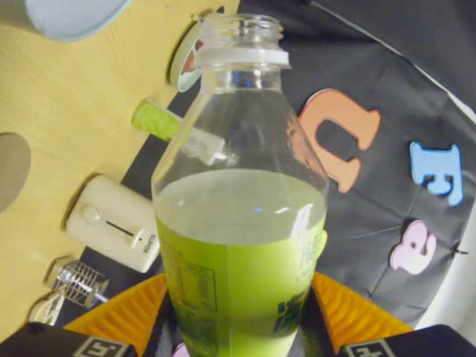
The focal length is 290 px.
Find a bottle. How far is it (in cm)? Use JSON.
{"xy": [241, 201], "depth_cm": 8.3}
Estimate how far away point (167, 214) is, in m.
0.088
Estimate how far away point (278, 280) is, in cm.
8.7
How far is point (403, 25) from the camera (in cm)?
84.7
